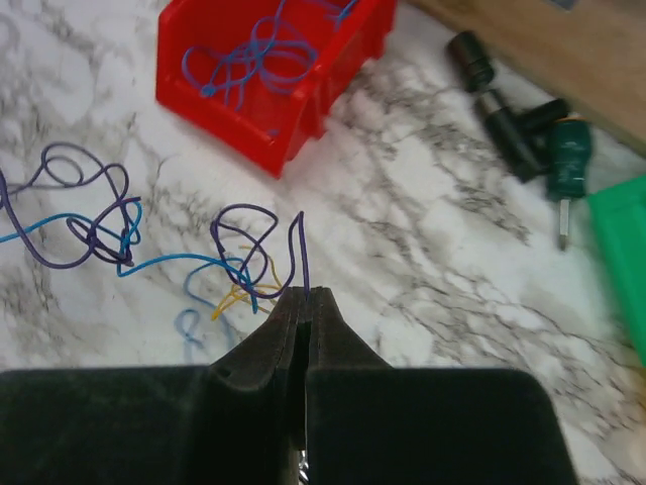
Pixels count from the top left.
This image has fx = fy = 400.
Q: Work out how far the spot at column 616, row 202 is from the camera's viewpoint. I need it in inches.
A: 10.3
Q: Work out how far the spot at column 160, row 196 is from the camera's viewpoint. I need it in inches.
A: 12.6
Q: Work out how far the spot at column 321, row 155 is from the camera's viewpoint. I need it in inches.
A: 12.7
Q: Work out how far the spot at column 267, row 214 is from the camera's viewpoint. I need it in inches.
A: 12.3
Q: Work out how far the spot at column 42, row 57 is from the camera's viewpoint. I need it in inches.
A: 14.0
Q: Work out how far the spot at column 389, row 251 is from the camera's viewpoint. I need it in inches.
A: 11.9
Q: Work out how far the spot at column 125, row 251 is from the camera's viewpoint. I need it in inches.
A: 12.2
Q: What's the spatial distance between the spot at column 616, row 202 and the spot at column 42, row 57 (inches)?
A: 19.0
